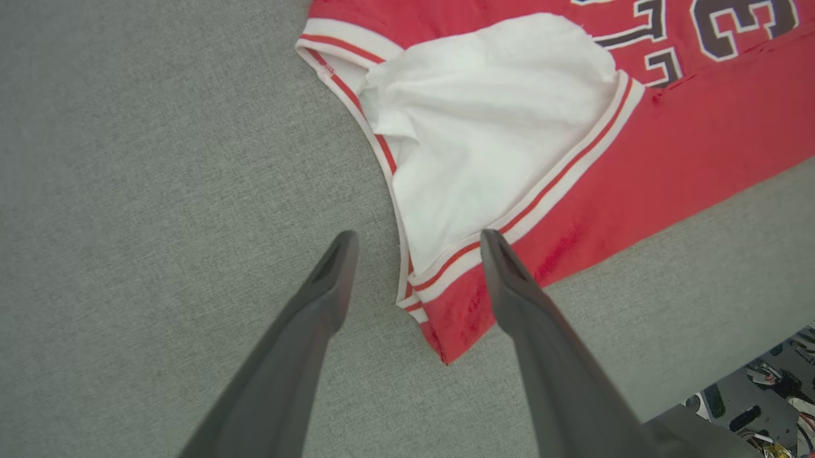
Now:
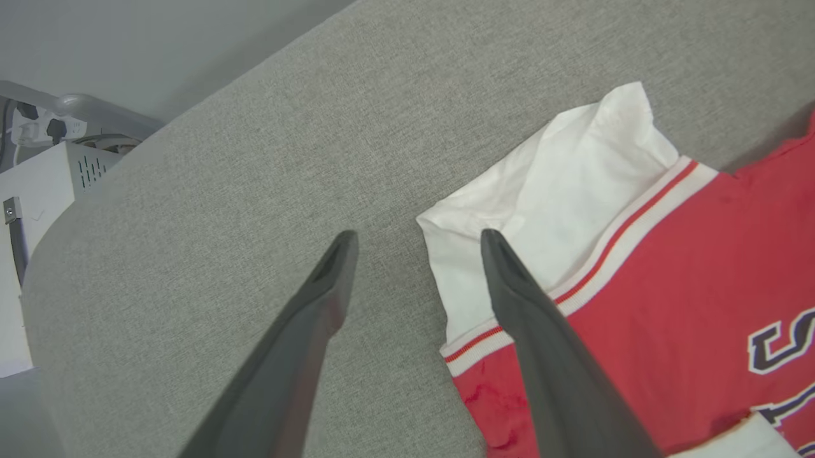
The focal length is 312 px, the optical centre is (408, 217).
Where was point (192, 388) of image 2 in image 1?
[63, 104]
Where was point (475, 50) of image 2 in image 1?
out of view
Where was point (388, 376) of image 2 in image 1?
[288, 86]
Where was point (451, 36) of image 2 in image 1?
out of view
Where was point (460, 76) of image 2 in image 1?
out of view
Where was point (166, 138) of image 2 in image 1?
out of view
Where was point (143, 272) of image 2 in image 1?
out of view
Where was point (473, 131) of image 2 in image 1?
out of view
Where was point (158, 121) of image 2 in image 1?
out of view
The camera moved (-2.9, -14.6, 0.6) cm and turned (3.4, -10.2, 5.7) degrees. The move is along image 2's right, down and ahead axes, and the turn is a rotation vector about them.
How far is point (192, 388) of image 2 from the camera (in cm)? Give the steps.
In image 1: (63, 104)
Lens distortion: too large to triangulate
Estimated depth ≈ 19.3 cm
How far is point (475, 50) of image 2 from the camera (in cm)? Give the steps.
In image 1: out of view, so can't triangulate
Estimated depth ≈ 18.6 cm
